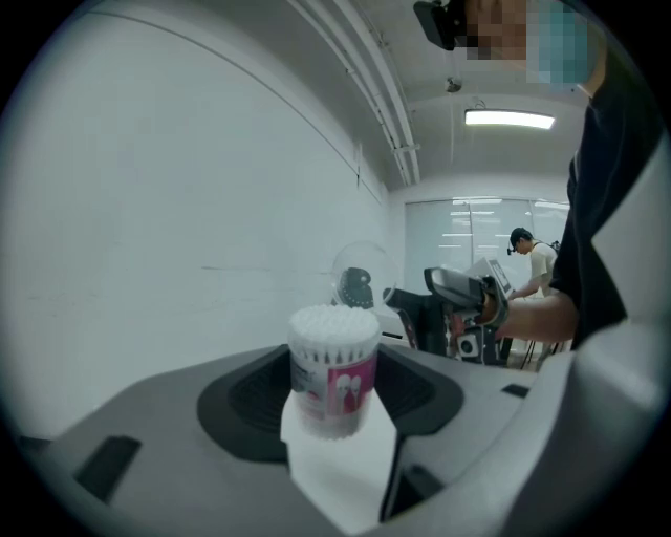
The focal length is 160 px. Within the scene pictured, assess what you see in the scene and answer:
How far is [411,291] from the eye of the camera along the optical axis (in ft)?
7.978

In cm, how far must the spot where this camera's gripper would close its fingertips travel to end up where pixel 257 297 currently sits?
68.8

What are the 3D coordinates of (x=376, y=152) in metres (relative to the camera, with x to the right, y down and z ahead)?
(0.688, -1.893, 2.199)

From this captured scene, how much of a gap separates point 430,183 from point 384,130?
1.372m

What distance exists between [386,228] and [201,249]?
248.5cm

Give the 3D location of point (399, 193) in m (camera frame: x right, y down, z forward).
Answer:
(1.164, -1.337, 2.551)

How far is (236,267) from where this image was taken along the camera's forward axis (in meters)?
0.600

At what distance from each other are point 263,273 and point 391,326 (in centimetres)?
74.3

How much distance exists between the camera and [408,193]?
2.476 metres

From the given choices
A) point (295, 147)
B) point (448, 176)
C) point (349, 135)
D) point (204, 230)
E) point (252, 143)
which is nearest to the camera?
point (204, 230)

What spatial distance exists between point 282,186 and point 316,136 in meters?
0.594

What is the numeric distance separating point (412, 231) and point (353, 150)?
1601mm

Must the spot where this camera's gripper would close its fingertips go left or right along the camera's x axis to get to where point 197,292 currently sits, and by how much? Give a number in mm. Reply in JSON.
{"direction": "left", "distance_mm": 506}

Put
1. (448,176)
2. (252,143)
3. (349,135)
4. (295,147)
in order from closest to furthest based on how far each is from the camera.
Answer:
(252,143)
(295,147)
(349,135)
(448,176)

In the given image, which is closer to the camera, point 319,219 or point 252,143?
point 252,143

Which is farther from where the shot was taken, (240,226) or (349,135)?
(349,135)

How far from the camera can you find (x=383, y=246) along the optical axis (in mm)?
2329

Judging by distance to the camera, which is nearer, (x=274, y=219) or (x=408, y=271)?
(x=274, y=219)

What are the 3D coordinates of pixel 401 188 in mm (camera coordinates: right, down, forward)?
(1190, -1439, 2540)

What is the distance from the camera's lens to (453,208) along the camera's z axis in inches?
82.93

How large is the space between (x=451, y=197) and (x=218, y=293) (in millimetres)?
3095

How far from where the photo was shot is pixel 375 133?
6.756 ft

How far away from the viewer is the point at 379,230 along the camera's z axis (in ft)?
7.092

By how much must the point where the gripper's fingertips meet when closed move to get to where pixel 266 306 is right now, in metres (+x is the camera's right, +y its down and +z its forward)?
(-0.342, 0.137, 0.619)

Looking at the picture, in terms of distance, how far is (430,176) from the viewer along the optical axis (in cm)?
226.7

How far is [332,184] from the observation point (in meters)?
1.182

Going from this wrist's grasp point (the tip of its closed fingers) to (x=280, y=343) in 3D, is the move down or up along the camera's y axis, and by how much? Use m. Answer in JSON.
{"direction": "down", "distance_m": 0.359}
